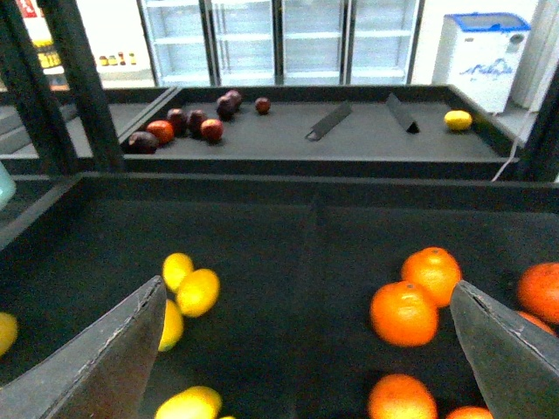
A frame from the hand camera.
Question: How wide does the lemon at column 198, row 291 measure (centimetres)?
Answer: 6.3 cm wide.

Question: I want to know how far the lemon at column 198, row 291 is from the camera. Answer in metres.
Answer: About 0.564 m from the camera.

